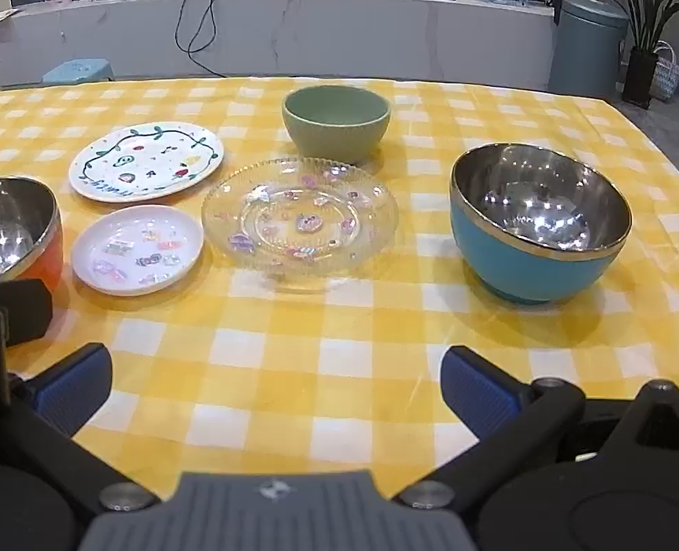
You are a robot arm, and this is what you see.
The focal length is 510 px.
How far is the surface at (x=510, y=276) to the surface at (x=372, y=431)? Answer: Approx. 123mm
How far is the surface at (x=127, y=108) to the surface at (x=539, y=52)? Answer: Approx. 1549mm
How far is the surface at (x=546, y=425) to the surface at (x=595, y=203)? Answer: Approx. 294mm
Please tell me the depth of the surface at (x=510, y=276) as seen from the camera. Answer: Approx. 300mm
What's the extra depth of the surface at (x=595, y=203) beyond the surface at (x=546, y=425)? Answer: Approx. 245mm
